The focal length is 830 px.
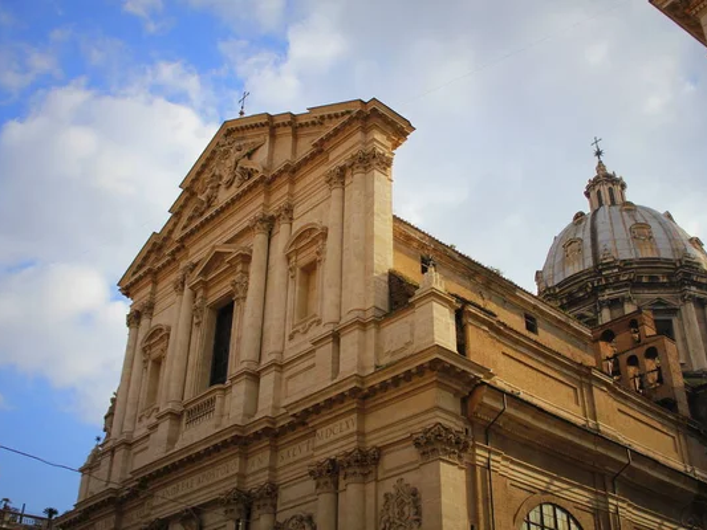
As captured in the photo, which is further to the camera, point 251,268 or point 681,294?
point 681,294

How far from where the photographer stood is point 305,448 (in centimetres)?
1849

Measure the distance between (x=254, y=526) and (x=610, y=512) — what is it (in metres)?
8.08

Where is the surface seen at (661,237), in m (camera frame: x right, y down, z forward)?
(18.35, -1.62, 49.46)

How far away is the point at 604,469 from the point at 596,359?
9351 mm

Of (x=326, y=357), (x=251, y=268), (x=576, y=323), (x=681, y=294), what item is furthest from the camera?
(x=681, y=294)

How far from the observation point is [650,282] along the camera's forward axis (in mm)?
45167

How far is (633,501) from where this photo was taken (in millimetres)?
19797

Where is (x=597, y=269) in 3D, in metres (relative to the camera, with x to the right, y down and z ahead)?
(13.57, 0.26, 46.15)

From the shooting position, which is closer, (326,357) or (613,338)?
(326,357)

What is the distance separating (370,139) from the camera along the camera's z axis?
2123 cm

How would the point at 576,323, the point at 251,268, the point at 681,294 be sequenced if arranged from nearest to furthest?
the point at 251,268, the point at 576,323, the point at 681,294

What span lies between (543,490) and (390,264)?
20.0ft

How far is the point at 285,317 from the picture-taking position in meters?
21.2

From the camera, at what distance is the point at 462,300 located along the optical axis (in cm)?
1787

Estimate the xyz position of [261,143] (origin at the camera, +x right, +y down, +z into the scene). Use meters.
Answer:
(-2.82, -3.74, 25.66)

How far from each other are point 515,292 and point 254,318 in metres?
8.28

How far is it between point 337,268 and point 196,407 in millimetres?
6103

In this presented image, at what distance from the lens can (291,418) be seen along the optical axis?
18667mm

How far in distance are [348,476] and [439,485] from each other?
244cm

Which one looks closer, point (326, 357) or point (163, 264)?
point (326, 357)

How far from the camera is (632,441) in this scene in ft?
67.9

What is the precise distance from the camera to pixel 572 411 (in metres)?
19.4
